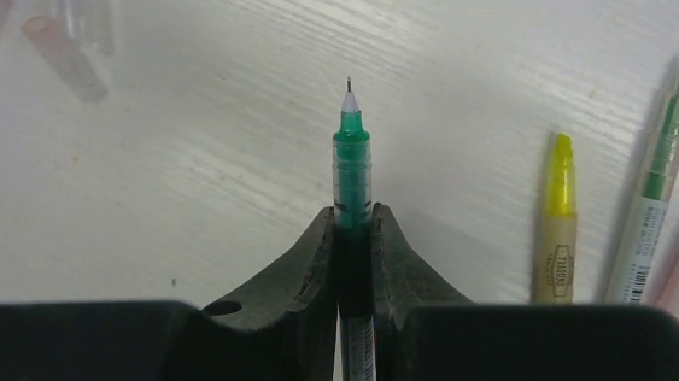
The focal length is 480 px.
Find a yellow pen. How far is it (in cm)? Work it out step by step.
Location: (555, 261)
Edges: (541, 218), (576, 220)
Apparent size = sqrt((576 - 541)^2 + (220 - 218)^2) = 35 px
Physical size: about 1.1 cm
Depth = focal length * physical size / apparent size = 480 * 1.1 / 35 = 15.1 cm
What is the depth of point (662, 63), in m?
0.15
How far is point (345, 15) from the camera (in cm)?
15.8
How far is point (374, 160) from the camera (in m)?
0.16
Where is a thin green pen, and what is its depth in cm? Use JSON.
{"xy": [351, 140], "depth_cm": 11.8}
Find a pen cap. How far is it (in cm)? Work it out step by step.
Location: (46, 33)
Edges: (33, 18), (99, 101)
Apparent size = sqrt((99 - 33)^2 + (101 - 18)^2) = 106 px
Physical size: about 3.8 cm
Depth = focal length * physical size / apparent size = 480 * 3.8 / 106 = 17.2 cm
